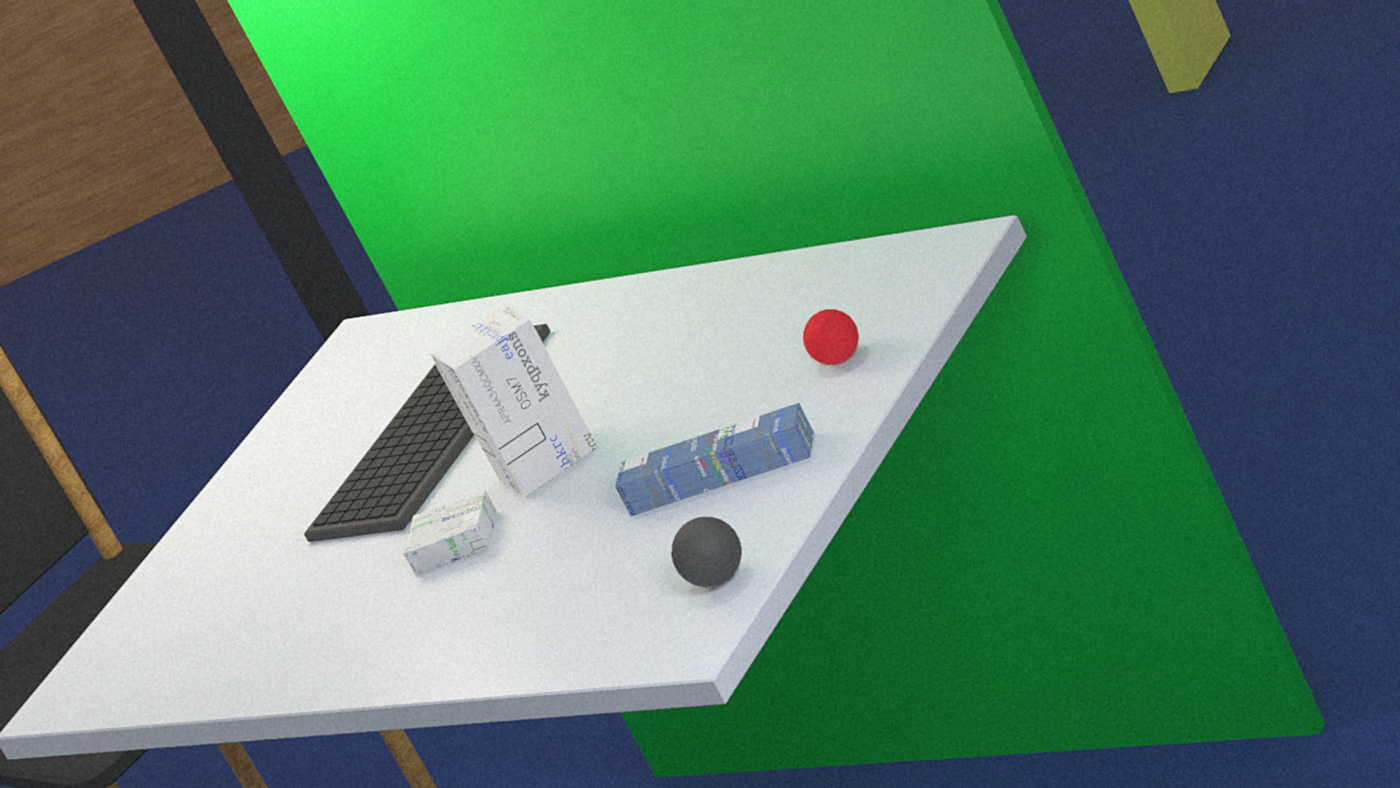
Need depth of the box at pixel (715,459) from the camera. 3.93 m
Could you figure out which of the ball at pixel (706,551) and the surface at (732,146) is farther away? the surface at (732,146)
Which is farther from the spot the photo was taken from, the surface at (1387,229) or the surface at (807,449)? the surface at (1387,229)
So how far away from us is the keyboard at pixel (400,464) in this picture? 4.26 m
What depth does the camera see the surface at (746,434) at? 3.93 m
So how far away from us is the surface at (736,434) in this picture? 3.94 m
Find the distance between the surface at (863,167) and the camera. 4.35 m
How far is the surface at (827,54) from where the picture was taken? 4.28 m
